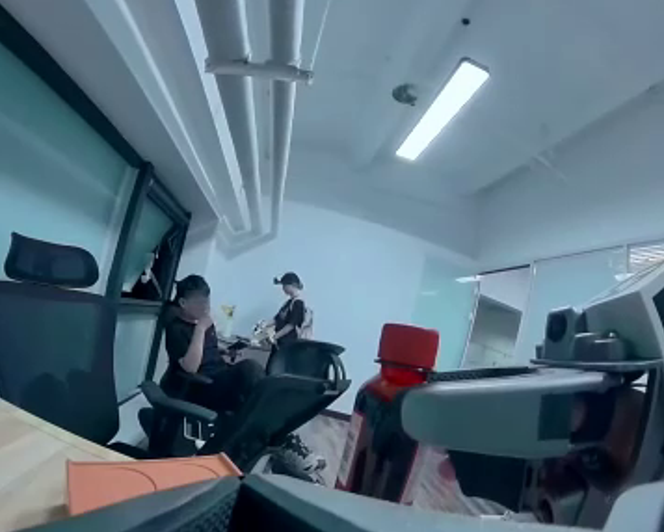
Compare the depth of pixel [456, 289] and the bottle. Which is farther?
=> pixel [456, 289]
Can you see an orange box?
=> yes
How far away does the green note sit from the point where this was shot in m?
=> I can't find the green note in this picture.
